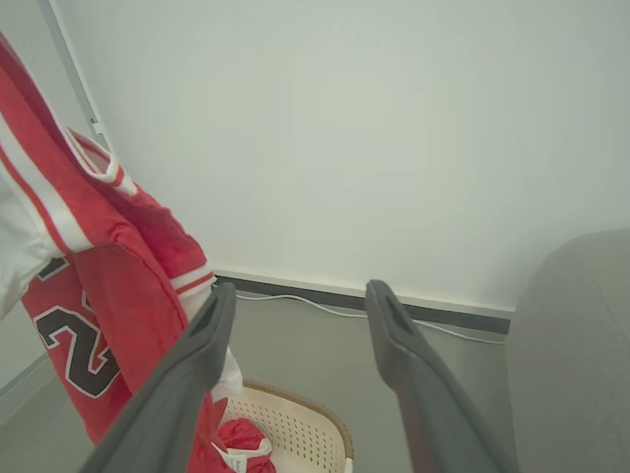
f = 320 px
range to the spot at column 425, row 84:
55.6 cm.
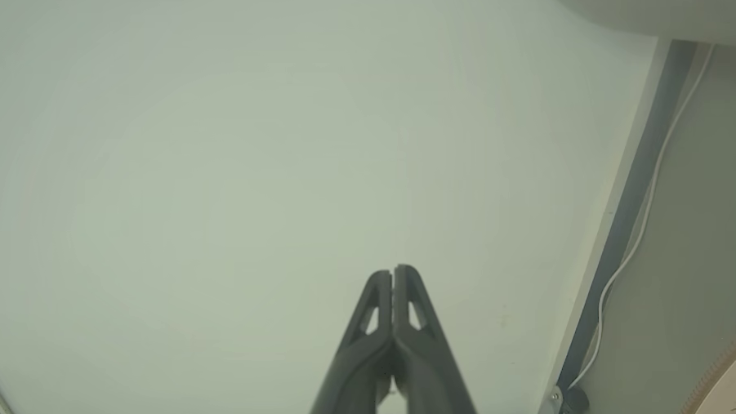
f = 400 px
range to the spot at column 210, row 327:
79.6 cm.
